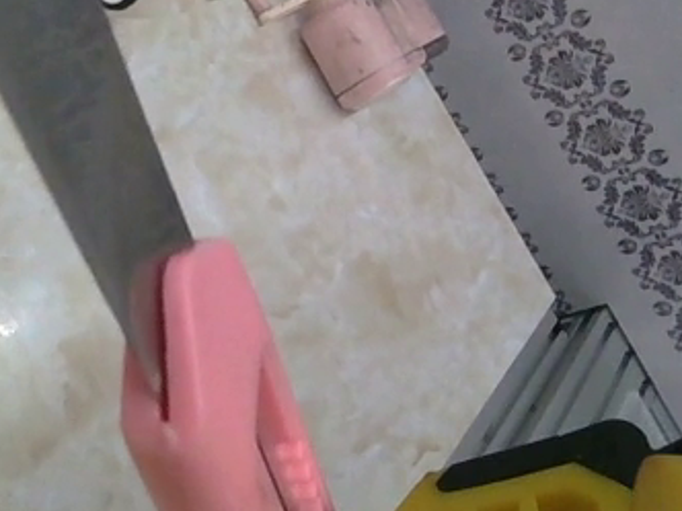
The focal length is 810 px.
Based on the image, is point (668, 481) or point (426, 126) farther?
point (426, 126)

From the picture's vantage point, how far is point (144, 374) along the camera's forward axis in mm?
72

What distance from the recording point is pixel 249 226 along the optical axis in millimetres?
451

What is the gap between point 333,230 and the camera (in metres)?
0.50

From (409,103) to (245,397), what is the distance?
526mm

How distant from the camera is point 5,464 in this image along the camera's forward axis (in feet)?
1.07

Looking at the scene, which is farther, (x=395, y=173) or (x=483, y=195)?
(x=483, y=195)

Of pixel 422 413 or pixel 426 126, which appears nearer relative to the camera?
pixel 422 413

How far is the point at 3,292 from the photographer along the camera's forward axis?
13.53 inches

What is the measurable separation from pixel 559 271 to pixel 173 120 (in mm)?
395

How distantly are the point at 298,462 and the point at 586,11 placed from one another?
0.56 metres

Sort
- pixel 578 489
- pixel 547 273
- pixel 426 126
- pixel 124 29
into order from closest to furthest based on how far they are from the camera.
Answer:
1. pixel 578 489
2. pixel 124 29
3. pixel 426 126
4. pixel 547 273

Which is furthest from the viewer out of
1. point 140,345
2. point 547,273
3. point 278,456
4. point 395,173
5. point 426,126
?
point 547,273

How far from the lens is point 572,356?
65.5 centimetres

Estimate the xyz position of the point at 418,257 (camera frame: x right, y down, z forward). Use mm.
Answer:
(51, 1, 545)

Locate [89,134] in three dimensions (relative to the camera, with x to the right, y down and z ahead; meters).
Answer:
(-0.021, -0.010, 0.066)

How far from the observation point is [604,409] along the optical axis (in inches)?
25.71

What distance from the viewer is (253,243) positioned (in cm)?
45.0

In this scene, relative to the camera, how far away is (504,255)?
61.7cm

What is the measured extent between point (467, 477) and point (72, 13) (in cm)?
12.3

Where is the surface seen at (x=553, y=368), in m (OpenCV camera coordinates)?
(0.165, 0.087, 0.647)

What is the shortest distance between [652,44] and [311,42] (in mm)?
248

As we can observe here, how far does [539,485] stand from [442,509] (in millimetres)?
18
